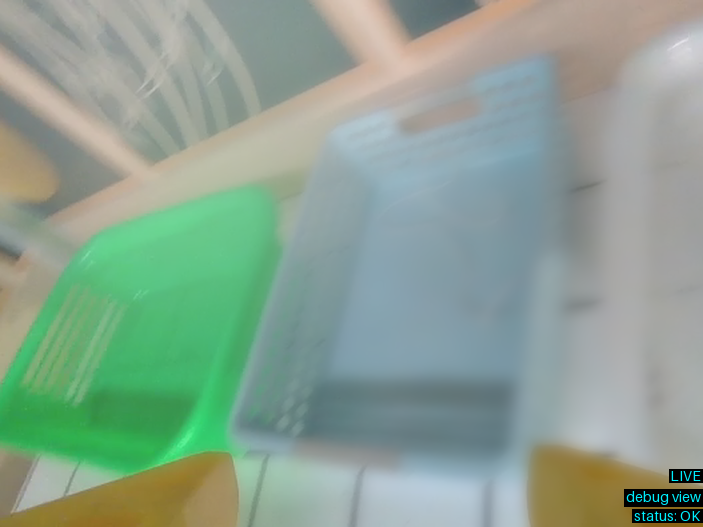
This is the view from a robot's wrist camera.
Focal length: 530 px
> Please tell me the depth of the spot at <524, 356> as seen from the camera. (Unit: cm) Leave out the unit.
26.6
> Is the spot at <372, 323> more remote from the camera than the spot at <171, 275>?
No
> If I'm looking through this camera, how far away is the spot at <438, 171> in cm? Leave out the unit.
48.5
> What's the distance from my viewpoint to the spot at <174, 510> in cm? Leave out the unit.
6.9
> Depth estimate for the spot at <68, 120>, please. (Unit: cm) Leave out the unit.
58.6
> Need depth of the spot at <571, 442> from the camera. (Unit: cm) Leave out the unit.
30.5
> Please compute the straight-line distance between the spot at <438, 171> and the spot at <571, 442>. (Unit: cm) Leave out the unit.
26.7
